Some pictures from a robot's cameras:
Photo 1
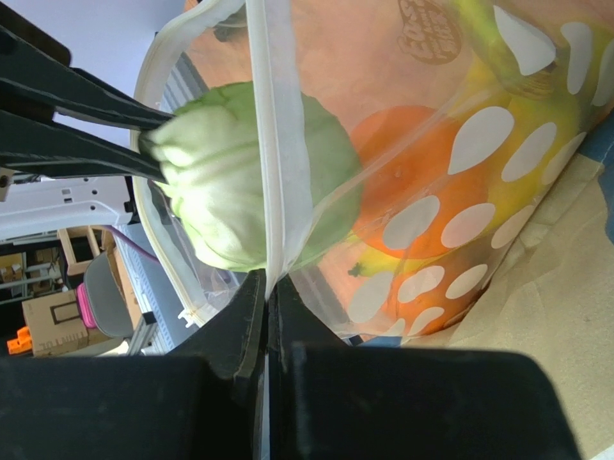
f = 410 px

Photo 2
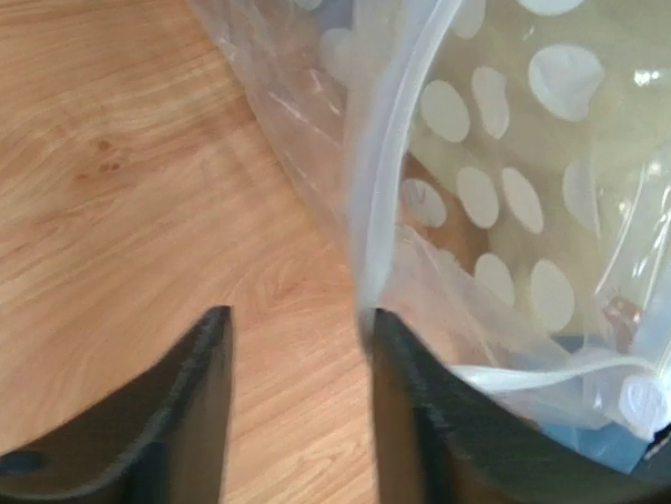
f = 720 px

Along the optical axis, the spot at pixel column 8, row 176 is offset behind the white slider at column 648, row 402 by 12.4 centimetres.
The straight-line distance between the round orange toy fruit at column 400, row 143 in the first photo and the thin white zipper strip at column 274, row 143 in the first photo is 7.7 centimetres.
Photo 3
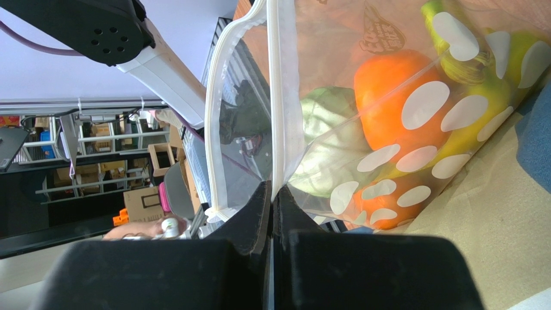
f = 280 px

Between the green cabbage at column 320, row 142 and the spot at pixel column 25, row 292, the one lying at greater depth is the spot at pixel column 25, row 292.
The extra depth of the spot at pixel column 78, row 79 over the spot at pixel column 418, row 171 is 49.5 centimetres.
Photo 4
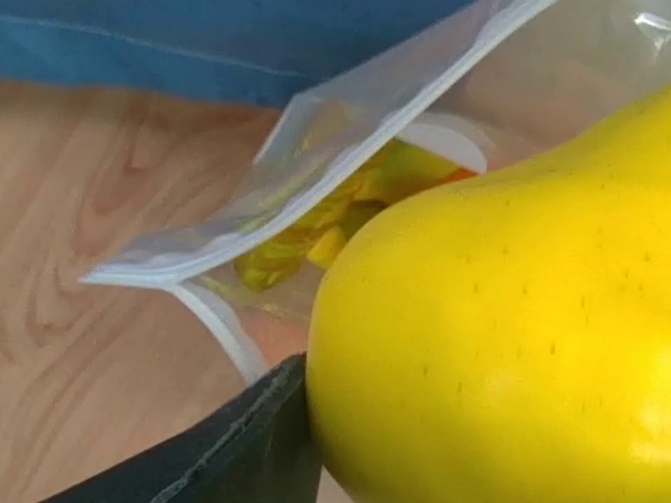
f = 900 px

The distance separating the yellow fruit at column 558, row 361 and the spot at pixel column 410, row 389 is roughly 2.0 centimetres.
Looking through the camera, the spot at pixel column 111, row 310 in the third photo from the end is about 34.5 centimetres away.
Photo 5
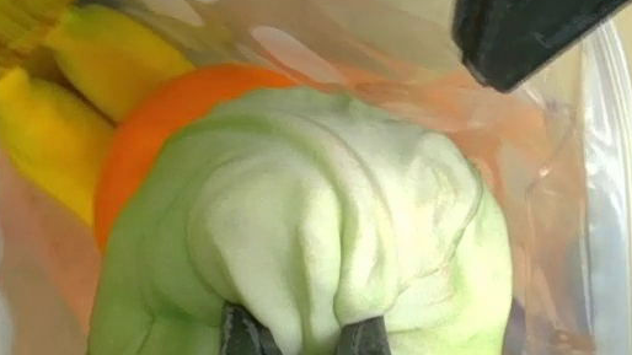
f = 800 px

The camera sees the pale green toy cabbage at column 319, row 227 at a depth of 12.2 centimetres.
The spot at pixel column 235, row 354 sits 10.9 centimetres from the camera.
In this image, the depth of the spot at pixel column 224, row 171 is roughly 12.8 centimetres.
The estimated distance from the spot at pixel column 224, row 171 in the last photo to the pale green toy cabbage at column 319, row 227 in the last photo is 1.8 centimetres.
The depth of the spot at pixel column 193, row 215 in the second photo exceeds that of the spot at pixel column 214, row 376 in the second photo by 24.5 centimetres.
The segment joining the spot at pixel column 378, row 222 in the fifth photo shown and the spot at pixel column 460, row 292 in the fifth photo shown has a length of 2.6 centimetres.
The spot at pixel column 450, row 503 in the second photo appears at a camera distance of 7.3 centimetres.
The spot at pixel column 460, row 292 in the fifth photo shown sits 14.2 centimetres from the camera.
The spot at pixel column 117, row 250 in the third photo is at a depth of 3.3 centimetres.
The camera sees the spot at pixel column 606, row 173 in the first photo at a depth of 19.8 centimetres.
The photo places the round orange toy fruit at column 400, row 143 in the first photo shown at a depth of 17.5 centimetres.
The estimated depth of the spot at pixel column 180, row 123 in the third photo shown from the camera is 113.4 centimetres.
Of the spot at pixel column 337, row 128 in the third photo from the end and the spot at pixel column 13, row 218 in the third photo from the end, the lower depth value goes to the spot at pixel column 337, row 128 in the third photo from the end.
